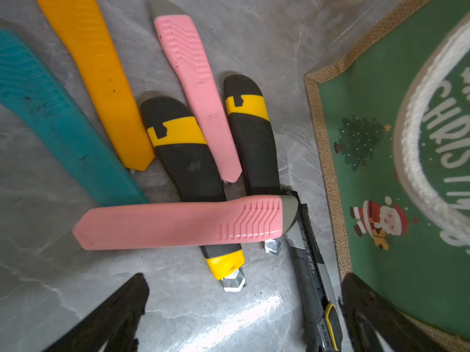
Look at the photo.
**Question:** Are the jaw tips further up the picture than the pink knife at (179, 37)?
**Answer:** No.

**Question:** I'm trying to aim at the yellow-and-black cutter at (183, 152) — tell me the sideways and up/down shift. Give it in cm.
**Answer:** 4.7 cm to the left, 3.3 cm up.

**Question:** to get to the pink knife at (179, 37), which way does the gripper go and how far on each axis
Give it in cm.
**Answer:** 5.5 cm to the left, 11.0 cm up, 13.8 cm forward.

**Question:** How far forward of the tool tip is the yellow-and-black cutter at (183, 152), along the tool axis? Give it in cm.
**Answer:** 8.3 cm.

